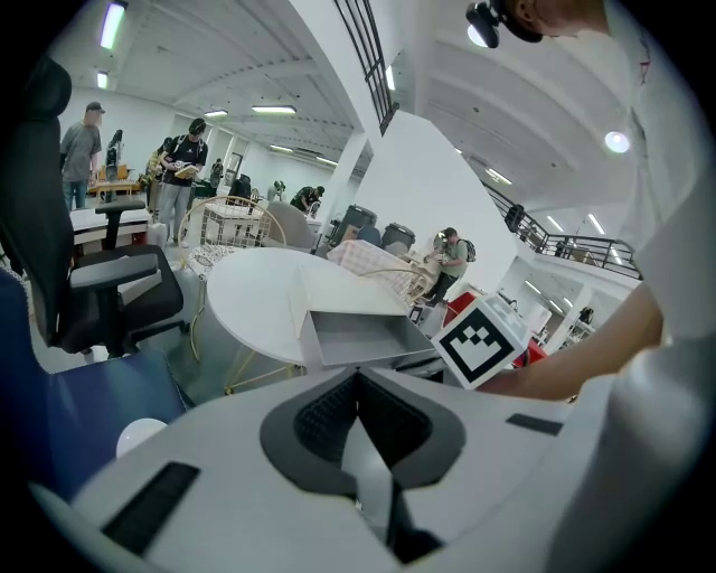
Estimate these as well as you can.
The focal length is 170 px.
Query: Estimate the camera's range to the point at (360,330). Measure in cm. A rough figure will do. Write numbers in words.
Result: thirty-six centimetres
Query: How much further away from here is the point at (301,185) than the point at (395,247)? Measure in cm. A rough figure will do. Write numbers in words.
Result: two hundred thirty-six centimetres
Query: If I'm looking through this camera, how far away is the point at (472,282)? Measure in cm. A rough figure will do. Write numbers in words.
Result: three hundred fifty-three centimetres
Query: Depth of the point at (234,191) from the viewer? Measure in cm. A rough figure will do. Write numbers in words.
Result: two hundred eighty-six centimetres
